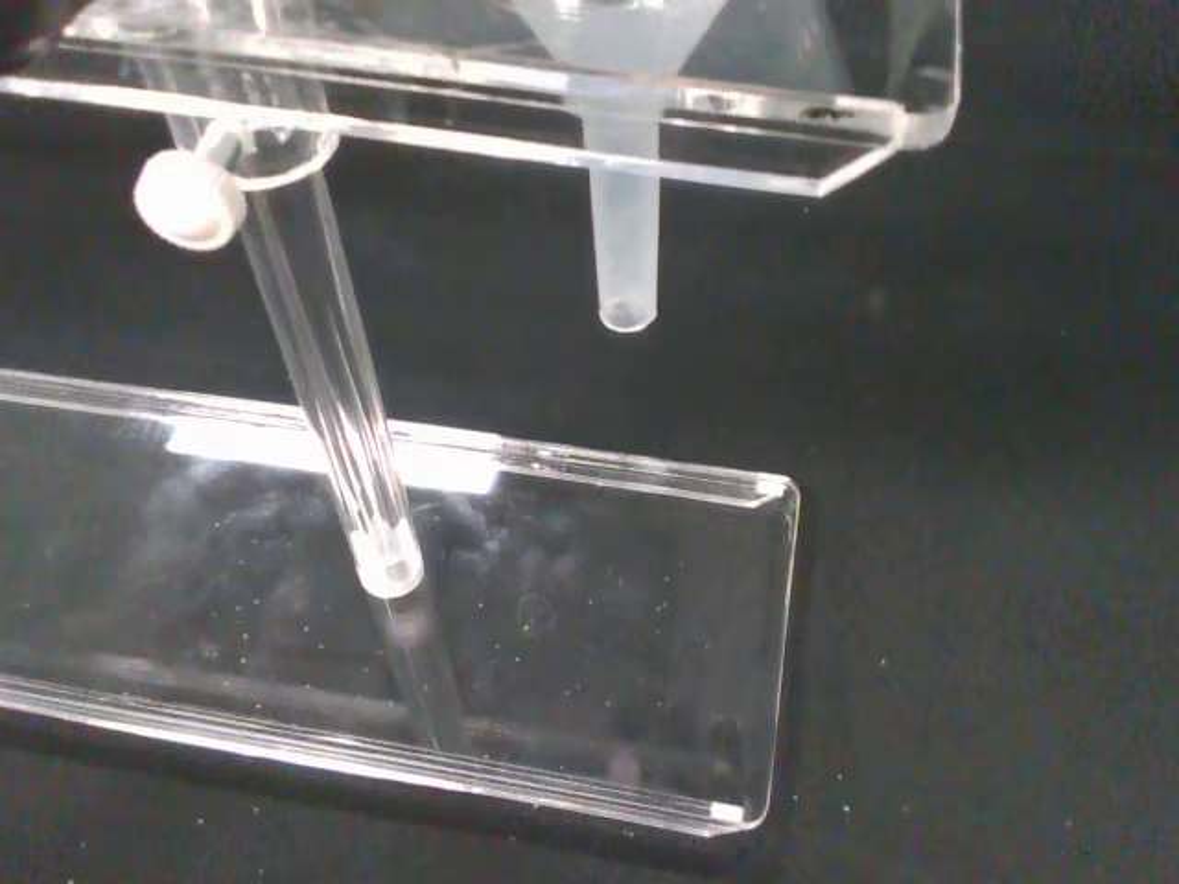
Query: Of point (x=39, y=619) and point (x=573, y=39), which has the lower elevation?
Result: Of point (x=39, y=619) and point (x=573, y=39), point (x=39, y=619) is lower.
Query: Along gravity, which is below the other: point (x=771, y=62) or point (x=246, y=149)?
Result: Of point (x=771, y=62) and point (x=246, y=149), point (x=246, y=149) is lower.
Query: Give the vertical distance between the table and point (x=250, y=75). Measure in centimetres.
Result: Point (x=250, y=75) is 17.5 centimeters above the table.
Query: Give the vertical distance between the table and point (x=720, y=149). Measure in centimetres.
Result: Measured up from the table, point (x=720, y=149) is at 17.3 centimeters.
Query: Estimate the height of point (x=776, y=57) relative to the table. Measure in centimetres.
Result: Measured up from the table, point (x=776, y=57) is at 17.8 centimeters.
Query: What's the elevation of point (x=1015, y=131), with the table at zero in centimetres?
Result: Measured up from the table, point (x=1015, y=131) is at 0.0 centimeters.
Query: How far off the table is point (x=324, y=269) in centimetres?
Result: Point (x=324, y=269) is 11.3 centimeters above the table.
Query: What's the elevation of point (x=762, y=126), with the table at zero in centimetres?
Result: Point (x=762, y=126) is 17.6 centimeters above the table.
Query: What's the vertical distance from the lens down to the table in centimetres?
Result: The lens's height over the table is 24.8 centimeters.
